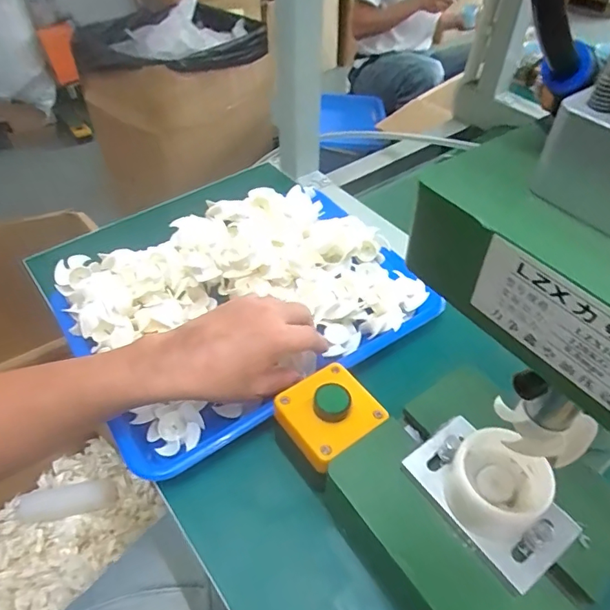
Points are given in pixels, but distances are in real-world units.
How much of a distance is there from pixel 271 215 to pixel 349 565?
1.164ft

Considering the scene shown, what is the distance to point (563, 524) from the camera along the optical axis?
304 mm

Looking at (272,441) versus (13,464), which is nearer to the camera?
(13,464)

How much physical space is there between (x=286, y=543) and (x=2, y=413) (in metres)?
0.23

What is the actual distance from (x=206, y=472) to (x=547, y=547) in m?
0.25

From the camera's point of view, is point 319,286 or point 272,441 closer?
point 272,441

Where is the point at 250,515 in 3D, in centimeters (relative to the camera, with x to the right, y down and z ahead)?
(-4.3, 16.6, 38.1)

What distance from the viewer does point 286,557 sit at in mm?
361

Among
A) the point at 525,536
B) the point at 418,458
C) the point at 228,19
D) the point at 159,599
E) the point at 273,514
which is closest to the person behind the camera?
the point at 525,536

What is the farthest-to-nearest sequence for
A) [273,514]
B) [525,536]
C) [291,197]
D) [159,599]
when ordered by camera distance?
[291,197], [159,599], [273,514], [525,536]

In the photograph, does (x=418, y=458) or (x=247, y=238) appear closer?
(x=418, y=458)

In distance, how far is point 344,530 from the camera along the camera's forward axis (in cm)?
36.8

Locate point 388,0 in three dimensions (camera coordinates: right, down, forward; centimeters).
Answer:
(30.0, -109.2, 173.4)

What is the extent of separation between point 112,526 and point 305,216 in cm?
71.3

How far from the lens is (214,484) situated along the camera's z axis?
0.40 m

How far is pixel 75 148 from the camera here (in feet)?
7.03

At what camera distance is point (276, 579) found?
13.81 inches

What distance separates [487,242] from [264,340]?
0.24m

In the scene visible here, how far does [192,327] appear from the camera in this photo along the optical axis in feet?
1.20

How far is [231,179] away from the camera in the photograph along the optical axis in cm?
68.5

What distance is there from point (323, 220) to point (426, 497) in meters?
0.33

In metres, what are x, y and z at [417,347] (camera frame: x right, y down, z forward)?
(0.113, 0.042, 0.485)

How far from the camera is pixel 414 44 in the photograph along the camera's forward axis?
1878mm
